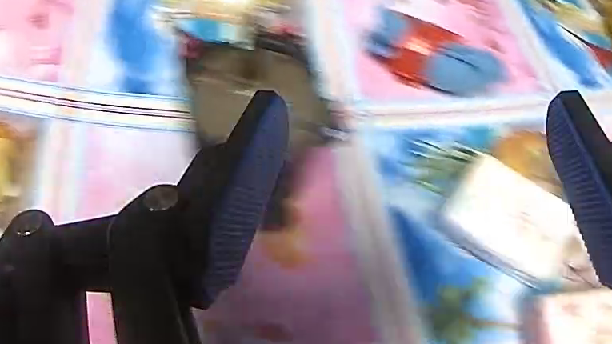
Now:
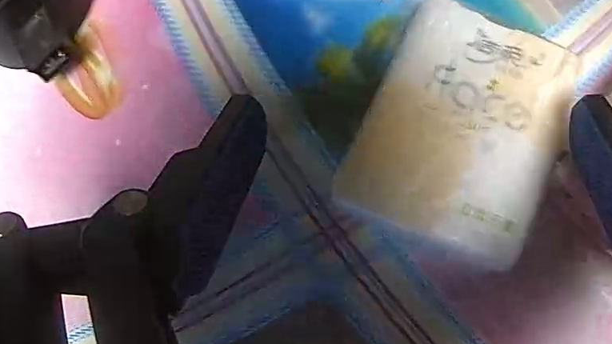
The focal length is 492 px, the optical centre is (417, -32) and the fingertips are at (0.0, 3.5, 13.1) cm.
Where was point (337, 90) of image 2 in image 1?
[447, 311]
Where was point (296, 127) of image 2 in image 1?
[420, 324]
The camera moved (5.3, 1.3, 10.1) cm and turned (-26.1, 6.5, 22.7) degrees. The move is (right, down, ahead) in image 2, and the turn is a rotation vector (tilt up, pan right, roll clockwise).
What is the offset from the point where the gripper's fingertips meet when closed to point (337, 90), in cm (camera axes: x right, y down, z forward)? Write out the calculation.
In image 1: (447, 311)
Lens distortion: too large to triangulate
Depth by eye ≈ 13.7 cm
Right of the camera = (x − centre x) × depth / focal length = (337 − 417) × 13.7 / 492 = -2.2 cm
Down from the camera = (y − centre y) × depth / focal length = (90 − (-32)) × 13.7 / 492 = 3.4 cm
From the fingertips = (right, down, depth) − fingertips = (-2.2, 3.4, 13.7) − (0.0, 3.5, 13.1) = (-2.2, -0.1, 0.6) cm
Between the fingers? maybe
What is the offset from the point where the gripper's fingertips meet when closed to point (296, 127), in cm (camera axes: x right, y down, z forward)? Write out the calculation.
In image 1: (420, 324)
Lens distortion: too large to triangulate
Depth by eye ≈ 12.9 cm
Right of the camera ≈ -3.4 cm
Down from the camera ≈ 4.4 cm
From the fingertips = (right, down, depth) − fingertips = (-3.4, 4.4, 12.9) − (0.0, 3.5, 13.1) = (-3.4, 0.9, -0.2) cm
Between the fingers? maybe
